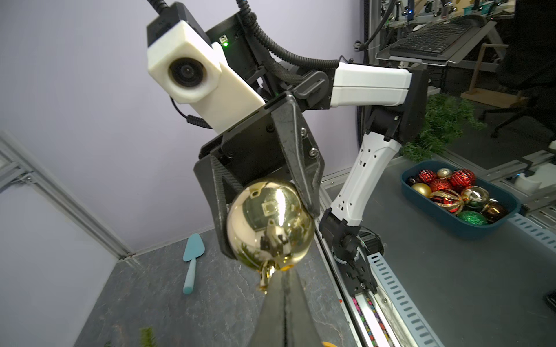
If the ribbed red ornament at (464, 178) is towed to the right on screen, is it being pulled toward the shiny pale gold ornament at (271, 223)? no
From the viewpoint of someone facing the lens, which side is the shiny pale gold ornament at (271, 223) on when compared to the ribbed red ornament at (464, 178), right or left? right
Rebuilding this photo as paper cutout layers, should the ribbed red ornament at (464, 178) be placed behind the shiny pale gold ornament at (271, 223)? yes
